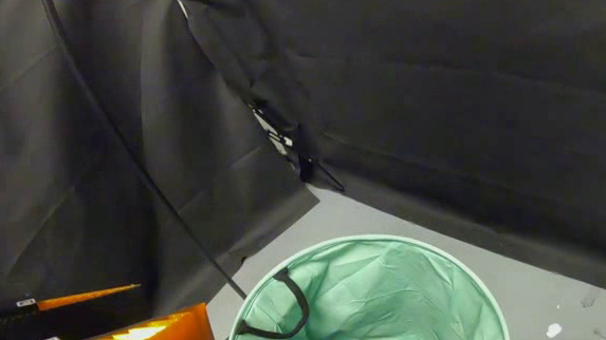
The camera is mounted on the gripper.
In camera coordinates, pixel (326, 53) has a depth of 33.3 inches.
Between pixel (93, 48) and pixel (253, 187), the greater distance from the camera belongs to pixel (253, 187).
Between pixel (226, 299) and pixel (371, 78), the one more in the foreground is pixel (371, 78).
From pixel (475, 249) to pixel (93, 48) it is 50.6 inches.
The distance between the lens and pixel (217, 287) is 42.6 inches.
